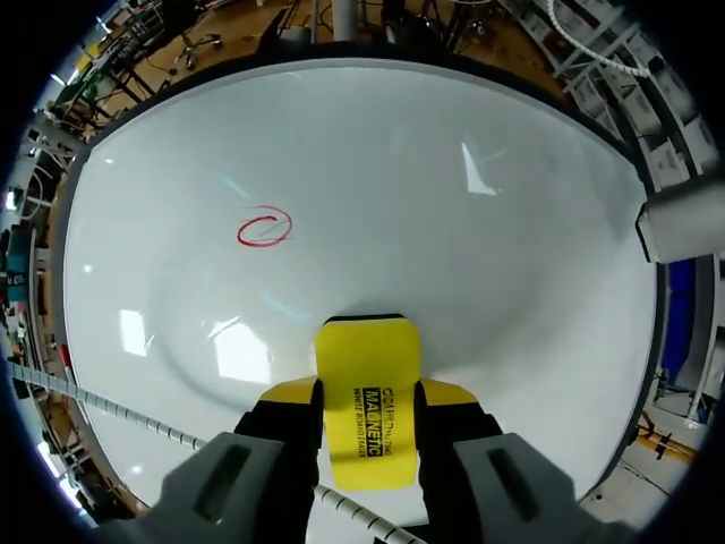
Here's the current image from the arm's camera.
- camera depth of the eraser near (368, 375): 0.100 m
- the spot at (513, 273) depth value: 0.137 m
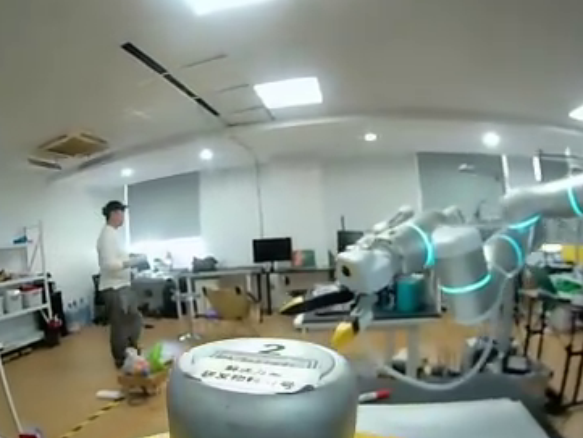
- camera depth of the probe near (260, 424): 0.060 m
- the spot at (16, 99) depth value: 2.159 m
